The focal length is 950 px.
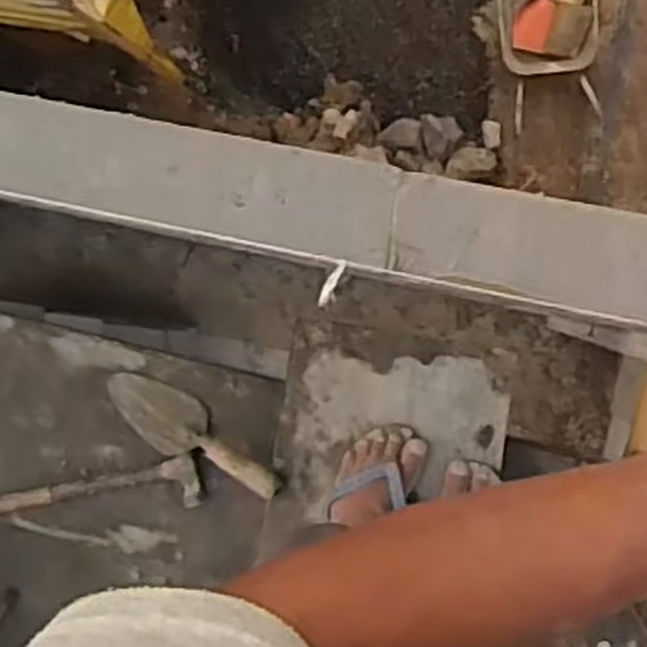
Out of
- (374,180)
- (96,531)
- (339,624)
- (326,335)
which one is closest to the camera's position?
(339,624)

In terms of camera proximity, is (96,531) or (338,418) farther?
(96,531)

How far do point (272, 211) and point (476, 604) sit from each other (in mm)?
379

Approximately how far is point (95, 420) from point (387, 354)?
1.513 feet

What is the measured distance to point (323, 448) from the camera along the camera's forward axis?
1.304 meters

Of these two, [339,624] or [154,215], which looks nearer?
[339,624]

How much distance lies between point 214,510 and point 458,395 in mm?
403

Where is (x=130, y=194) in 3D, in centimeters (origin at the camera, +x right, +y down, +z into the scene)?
(-13.7, -9.2, 67.8)

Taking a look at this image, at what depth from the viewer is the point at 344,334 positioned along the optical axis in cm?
130.2

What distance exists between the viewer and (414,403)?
4.223 feet

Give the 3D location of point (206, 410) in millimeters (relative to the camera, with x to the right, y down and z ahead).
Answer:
(-173, 128, 1402)

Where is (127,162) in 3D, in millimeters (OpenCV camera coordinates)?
(-139, -114, 680)

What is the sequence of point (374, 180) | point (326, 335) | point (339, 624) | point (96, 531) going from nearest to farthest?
point (339, 624)
point (374, 180)
point (326, 335)
point (96, 531)

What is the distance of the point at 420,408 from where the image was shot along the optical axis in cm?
128.3

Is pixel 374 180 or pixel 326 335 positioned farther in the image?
pixel 326 335

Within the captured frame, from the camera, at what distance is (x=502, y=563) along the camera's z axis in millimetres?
349

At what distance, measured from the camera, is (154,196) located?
0.676 metres

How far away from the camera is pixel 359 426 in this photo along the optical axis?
130.7 centimetres

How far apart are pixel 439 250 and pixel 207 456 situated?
79.1 cm

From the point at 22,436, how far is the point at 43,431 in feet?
0.132

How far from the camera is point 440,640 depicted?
0.342 m

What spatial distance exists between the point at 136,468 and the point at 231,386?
18.9cm

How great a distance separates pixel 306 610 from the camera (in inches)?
13.37
